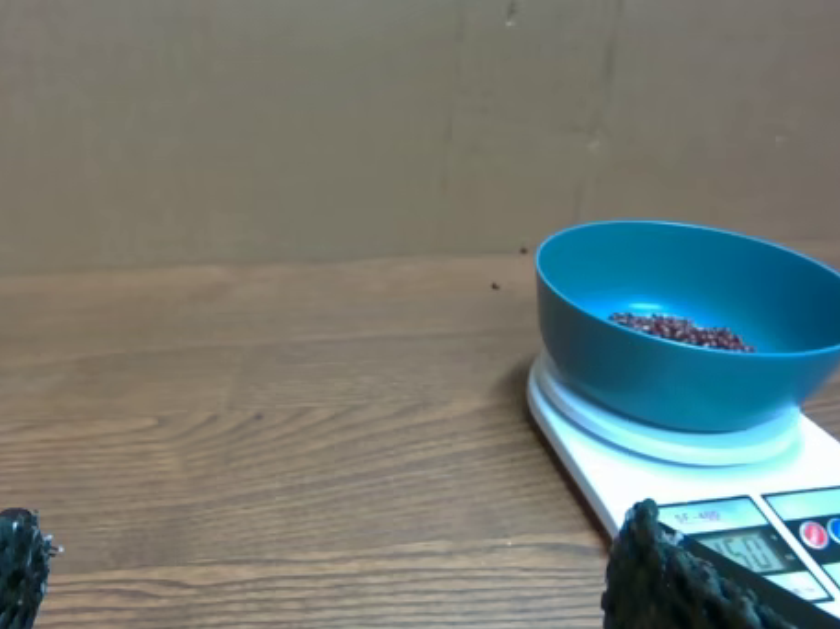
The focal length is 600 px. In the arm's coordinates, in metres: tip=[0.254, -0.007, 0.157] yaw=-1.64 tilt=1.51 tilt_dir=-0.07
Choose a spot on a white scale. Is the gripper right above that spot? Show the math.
White scale: at (765, 490)
Spot straight below the gripper: below the picture
Gap right in the picture: about 0.220 m
Gap up in the picture: about 0.156 m
Picture right, in the arm's axes = (cos(yaw), sin(yaw)) = (cos(-1.64), sin(-1.64)) = (-0.069, -0.998)
Picture up, in the arm's axes = (-sin(yaw), cos(yaw)) = (0.998, -0.069)
Move = gap right * picture right + gap up * picture up = 0.220 * (-0.069, -0.998) + 0.156 * (0.998, -0.069) = (0.141, -0.230) m
New position = tip + move = (0.254, -0.007) + (0.141, -0.230) = (0.395, -0.237) m
Length of the move = sqrt(0.141^2 + (-0.230)^2) = 0.270 m
Lined up (within 0.02 m)? 0.270 >= 0.02, so no
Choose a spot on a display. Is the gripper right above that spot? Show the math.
Display: at (745, 545)
Spot straight below the gripper: below the picture
Gap right in the picture: about 0.194 m
Gap up in the picture: about 0.127 m
Picture right, in the arm's axes = (cos(yaw), sin(yaw)) = (cos(-1.64), sin(-1.64)) = (-0.069, -0.998)
Picture up, in the arm's axes = (-sin(yaw), cos(yaw)) = (0.998, -0.069)
Move = gap right * picture right + gap up * picture up = 0.194 * (-0.069, -0.998) + 0.127 * (0.998, -0.069) = (0.113, -0.202) m
New position = tip + move = (0.254, -0.007) + (0.113, -0.202) = (0.367, -0.209) m
Length of the move = sqrt(0.113^2 + (-0.202)^2) = 0.231 m
Lined up (within 0.02 m)? 0.231 >= 0.02, so no
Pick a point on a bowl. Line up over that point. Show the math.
Bowl: at (704, 274)
Spot straight below the gripper: below the picture
Gap right in the picture: about 0.247 m
Gap up in the picture: about 0.298 m
Picture right, in the arm's axes = (cos(yaw), sin(yaw)) = (cos(-1.64), sin(-1.64)) = (-0.069, -0.998)
Picture up, in the arm's axes = (-sin(yaw), cos(yaw)) = (0.998, -0.069)
Move = gap right * picture right + gap up * picture up = 0.247 * (-0.069, -0.998) + 0.298 * (0.998, -0.069) = (0.280, -0.267) m
New position = tip + move = (0.254, -0.007) + (0.280, -0.267) = (0.534, -0.274) m
Length of the move = sqrt(0.280^2 + (-0.267)^2) = 0.387 m
Lined up to begin with (within 0.02 m)? 0.387 >= 0.02, so no
